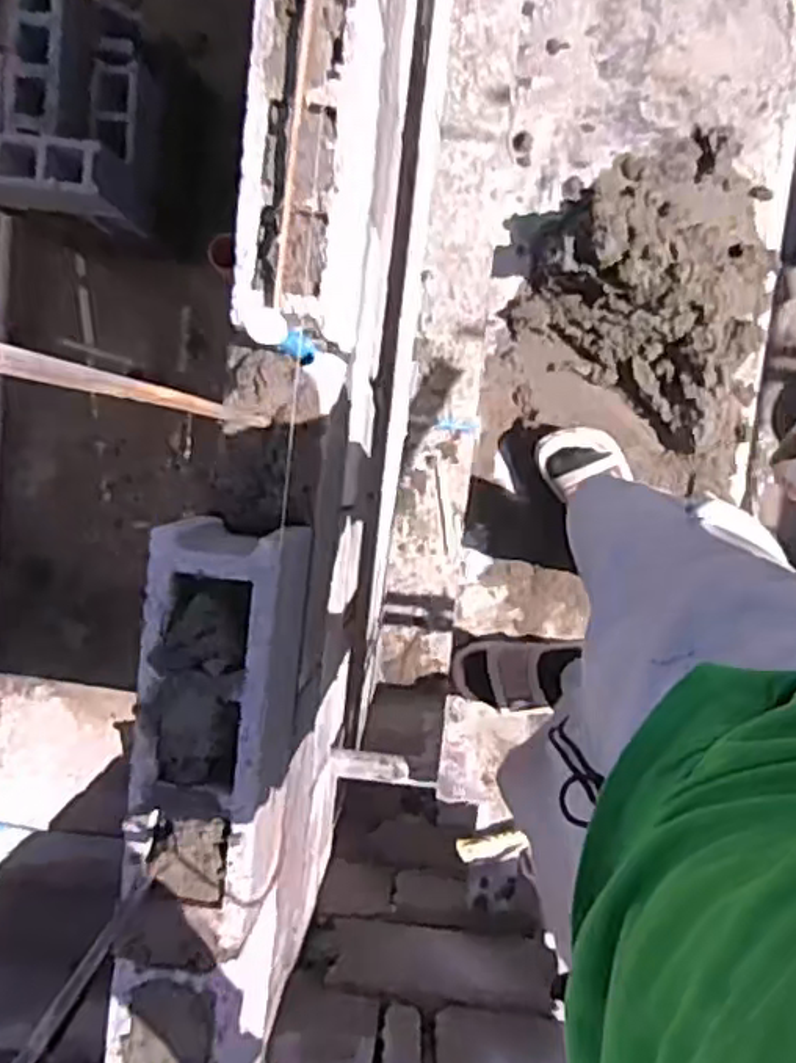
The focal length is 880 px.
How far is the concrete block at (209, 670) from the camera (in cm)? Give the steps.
Endpoints: (221, 521), (196, 805)
Physical size ≈ 29.6 cm
Size in pixels = √((221 − 196)² + (805 − 521)²) = 285 px
Depth = focal length × physical size ÷ size in pixels = 880 × 29.6 ÷ 285 = 91.4 cm
